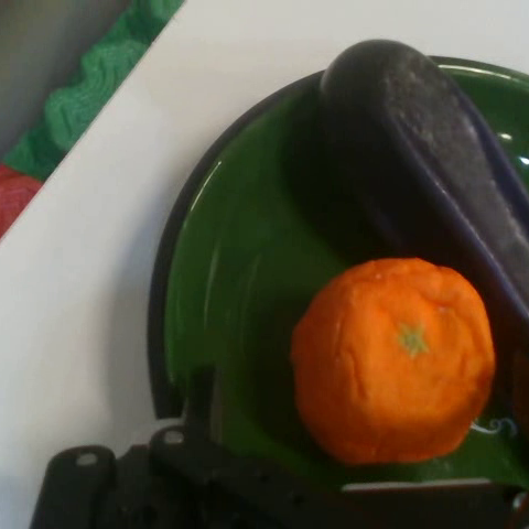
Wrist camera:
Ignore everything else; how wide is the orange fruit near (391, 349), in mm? 60
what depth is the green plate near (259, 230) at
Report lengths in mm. 243
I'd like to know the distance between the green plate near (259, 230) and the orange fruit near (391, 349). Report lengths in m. 0.07
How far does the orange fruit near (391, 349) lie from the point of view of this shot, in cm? 19
